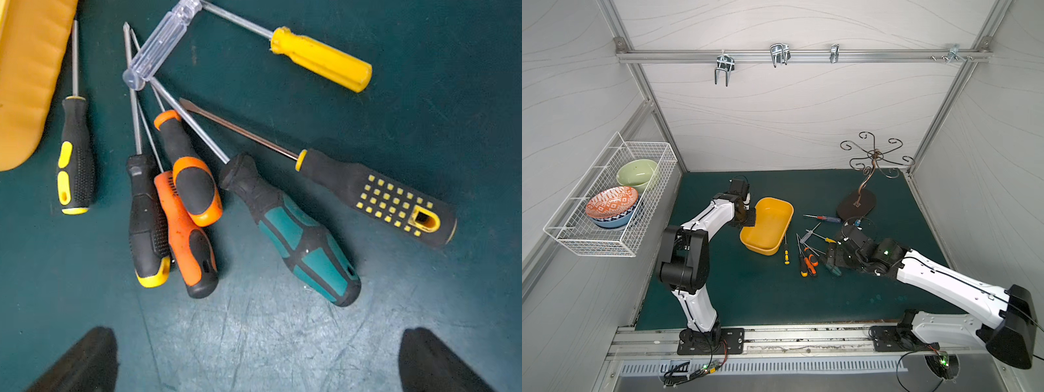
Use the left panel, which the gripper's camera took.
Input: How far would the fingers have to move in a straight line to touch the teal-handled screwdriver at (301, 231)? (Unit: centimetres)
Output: 11.2
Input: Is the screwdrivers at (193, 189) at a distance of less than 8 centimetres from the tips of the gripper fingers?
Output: No
